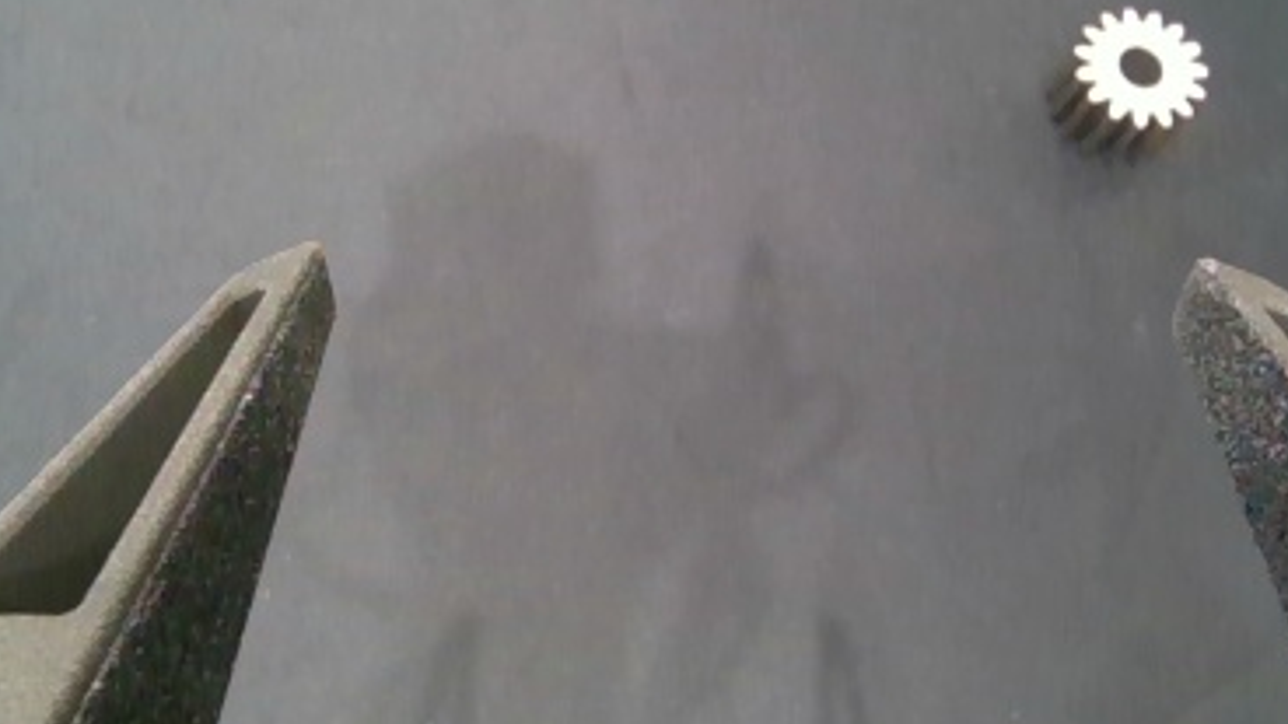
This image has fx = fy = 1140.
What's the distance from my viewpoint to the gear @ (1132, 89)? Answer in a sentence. I'd say 0.357 metres.
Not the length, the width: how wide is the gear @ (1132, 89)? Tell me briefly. Around 0.040 metres across.
